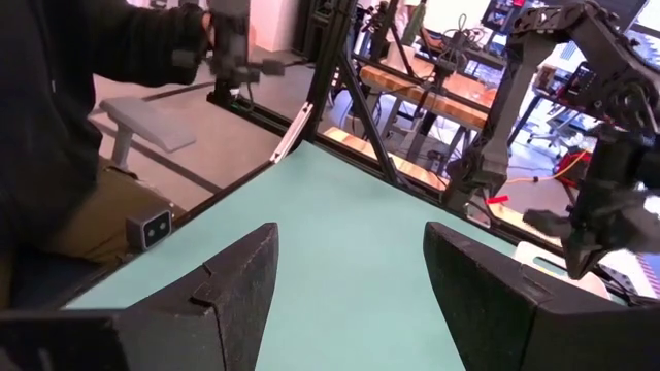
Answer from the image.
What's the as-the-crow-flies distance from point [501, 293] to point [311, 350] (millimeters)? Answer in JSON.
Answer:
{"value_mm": 364}
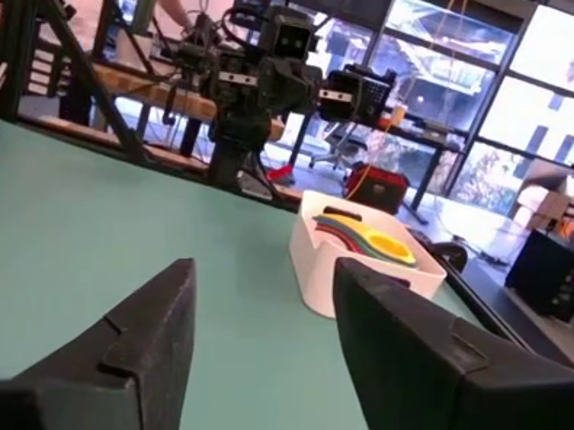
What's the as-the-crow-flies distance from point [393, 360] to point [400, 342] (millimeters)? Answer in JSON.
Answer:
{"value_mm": 5}
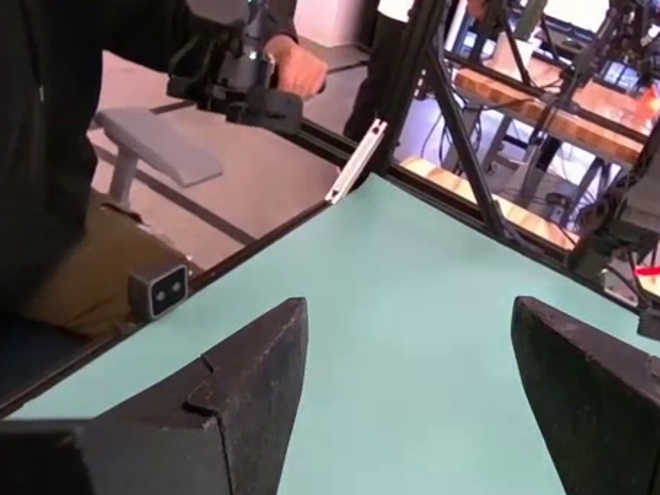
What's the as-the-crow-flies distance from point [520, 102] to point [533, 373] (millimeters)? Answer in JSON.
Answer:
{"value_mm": 2632}
